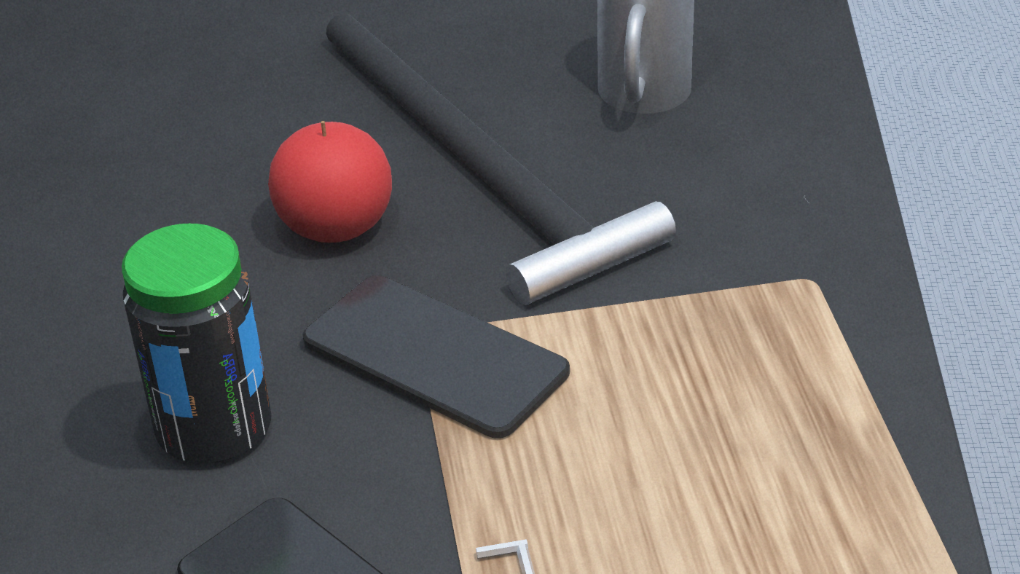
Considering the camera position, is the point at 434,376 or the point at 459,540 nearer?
the point at 459,540

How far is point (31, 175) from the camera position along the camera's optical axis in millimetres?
1205

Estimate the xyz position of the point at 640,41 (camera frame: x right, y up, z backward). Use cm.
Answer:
(8.6, 16.3, -116.5)

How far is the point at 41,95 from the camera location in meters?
1.281

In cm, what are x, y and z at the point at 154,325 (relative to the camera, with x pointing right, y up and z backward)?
(-18.5, -2.0, -91.4)

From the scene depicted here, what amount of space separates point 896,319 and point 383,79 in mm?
410

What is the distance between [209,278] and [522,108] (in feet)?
1.287

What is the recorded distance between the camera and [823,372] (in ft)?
3.342

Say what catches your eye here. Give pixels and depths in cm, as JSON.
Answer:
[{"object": "mug", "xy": [645, 53], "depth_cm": 120.3}]

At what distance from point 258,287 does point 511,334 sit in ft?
0.563

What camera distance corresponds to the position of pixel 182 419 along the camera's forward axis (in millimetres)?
955

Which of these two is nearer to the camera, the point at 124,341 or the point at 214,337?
the point at 214,337

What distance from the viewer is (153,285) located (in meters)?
0.907

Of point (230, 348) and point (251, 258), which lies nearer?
point (230, 348)

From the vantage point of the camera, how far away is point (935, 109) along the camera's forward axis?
2.742 m

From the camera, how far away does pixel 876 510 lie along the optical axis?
935 mm

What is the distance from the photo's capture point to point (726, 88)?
49.39 inches

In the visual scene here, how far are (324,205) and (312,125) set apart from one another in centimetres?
6.0
